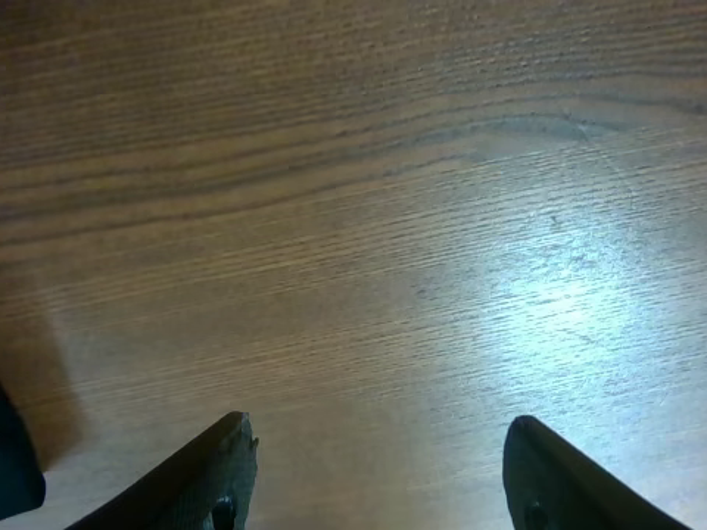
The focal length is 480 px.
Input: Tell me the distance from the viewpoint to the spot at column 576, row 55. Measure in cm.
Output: Approximately 17.4 cm
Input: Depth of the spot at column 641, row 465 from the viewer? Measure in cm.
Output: Approximately 27.6 cm
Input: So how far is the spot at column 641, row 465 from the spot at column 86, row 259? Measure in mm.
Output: Approximately 316 mm
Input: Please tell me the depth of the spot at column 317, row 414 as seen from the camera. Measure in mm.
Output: Approximately 241 mm
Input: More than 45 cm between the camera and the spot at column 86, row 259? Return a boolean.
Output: False
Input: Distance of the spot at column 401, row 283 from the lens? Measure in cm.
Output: Approximately 21.2 cm
